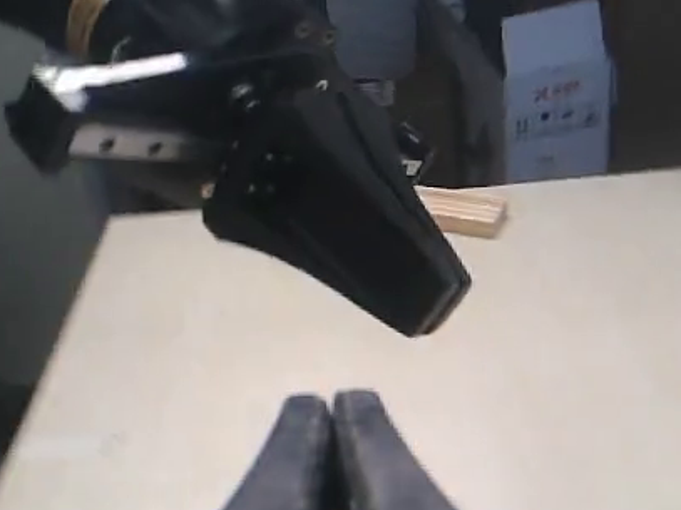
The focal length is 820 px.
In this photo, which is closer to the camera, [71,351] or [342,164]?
[342,164]

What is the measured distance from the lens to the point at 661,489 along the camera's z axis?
532mm

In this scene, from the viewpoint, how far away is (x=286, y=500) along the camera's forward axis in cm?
8.7

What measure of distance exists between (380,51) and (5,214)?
2.851ft

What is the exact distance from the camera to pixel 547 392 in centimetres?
62.0

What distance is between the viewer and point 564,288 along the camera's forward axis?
2.443 feet

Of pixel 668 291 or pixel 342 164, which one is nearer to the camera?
pixel 342 164

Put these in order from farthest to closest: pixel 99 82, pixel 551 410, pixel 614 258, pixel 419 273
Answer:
pixel 614 258 > pixel 551 410 > pixel 419 273 > pixel 99 82

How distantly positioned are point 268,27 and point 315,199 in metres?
0.057

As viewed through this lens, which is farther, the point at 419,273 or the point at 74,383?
the point at 74,383

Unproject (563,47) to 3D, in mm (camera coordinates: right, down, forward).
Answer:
(393, -367, 1462)

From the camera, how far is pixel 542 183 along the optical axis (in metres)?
0.942

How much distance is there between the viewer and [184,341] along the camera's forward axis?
69.9 centimetres

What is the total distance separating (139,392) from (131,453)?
70 mm

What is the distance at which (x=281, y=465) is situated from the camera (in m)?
0.095

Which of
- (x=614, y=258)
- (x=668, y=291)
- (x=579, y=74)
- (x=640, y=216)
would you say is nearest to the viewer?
(x=668, y=291)

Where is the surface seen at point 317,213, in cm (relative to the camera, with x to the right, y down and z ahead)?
(-0.7, -1.2, 22.8)

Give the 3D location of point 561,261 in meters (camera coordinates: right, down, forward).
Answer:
(0.209, 0.006, 0.787)

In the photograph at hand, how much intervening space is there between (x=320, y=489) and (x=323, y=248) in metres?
0.143

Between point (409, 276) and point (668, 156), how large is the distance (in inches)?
65.22

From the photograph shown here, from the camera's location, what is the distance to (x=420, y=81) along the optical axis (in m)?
1.824

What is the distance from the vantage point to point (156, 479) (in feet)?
1.817

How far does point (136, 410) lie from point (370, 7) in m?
1.369
